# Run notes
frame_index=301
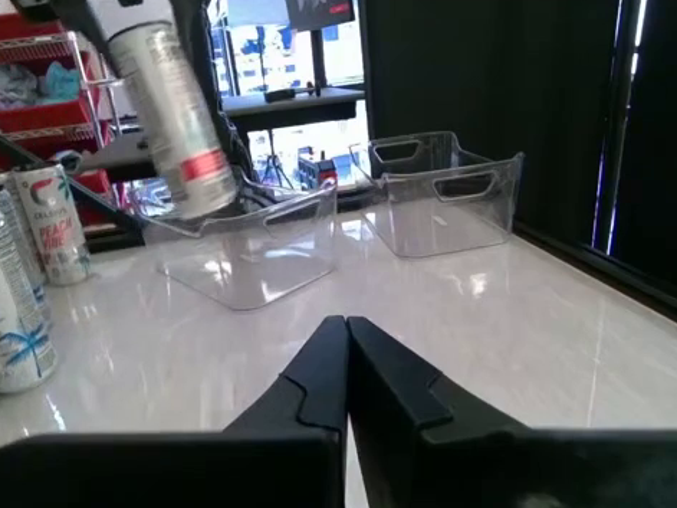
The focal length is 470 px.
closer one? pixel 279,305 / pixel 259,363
Pixel 259,363 is the nearer one.

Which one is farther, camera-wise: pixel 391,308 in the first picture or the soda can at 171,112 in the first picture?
That would be pixel 391,308 in the first picture.

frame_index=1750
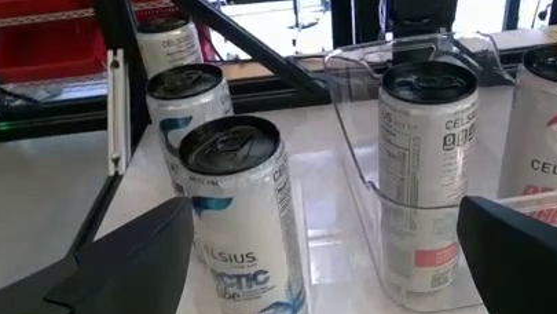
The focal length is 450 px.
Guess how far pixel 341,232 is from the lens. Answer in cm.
Close to 39.7 cm.

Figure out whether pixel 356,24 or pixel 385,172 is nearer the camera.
Going with pixel 385,172.

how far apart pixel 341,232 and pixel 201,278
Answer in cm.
roughly 12.6 cm

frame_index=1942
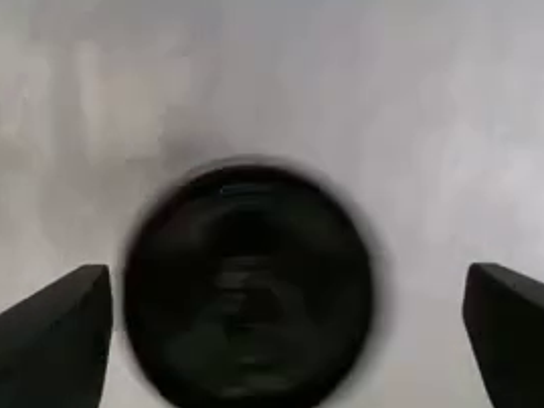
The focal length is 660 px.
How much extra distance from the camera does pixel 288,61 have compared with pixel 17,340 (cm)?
My estimate is 21.2 cm.

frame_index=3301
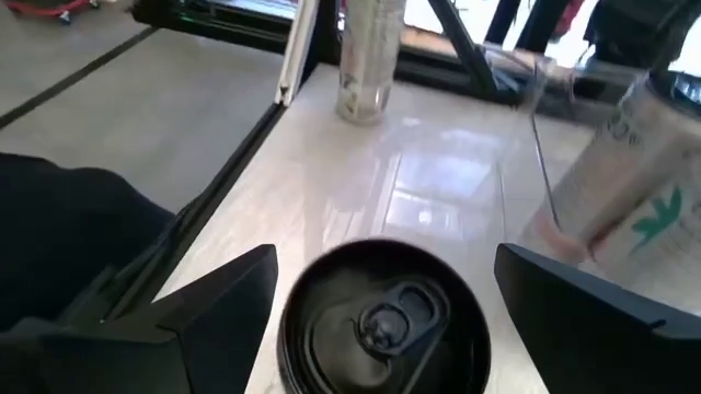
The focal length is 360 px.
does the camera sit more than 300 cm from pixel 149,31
no

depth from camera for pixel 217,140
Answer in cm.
153.9 cm from the camera.

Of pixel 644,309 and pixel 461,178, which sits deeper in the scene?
The more distant is pixel 461,178.

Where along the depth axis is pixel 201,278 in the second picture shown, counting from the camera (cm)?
Looks like 37.3 cm.

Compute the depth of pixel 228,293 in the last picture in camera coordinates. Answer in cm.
About 7.4 cm from the camera.

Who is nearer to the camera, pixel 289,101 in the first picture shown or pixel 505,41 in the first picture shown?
Pixel 505,41 in the first picture shown is in front.

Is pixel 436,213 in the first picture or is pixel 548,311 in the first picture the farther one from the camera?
Farther: pixel 436,213 in the first picture

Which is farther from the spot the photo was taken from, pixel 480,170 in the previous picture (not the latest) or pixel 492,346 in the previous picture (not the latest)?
I'd go with pixel 480,170 in the previous picture (not the latest).

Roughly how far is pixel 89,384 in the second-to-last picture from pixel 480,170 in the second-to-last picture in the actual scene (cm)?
approx 24.5 cm

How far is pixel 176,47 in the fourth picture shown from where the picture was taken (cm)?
Roughly 202.9 cm.

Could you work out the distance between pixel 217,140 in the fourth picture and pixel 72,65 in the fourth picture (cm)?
Roughly 99.9 cm in a straight line.

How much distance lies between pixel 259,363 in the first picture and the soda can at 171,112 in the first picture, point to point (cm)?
My estimate is 22.1 cm.

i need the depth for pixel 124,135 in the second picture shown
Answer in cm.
It's about 52.8 cm away.

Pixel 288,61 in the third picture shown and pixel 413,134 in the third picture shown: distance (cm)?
Somewhere around 6.5 cm.

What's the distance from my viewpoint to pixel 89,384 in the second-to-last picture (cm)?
Roughly 9.4 cm.

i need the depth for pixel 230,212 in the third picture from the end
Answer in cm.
It's roughly 22.9 cm from the lens.

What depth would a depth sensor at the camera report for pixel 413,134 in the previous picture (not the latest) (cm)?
It's about 29.8 cm away.

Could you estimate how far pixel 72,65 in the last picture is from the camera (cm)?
Around 181.0 cm.

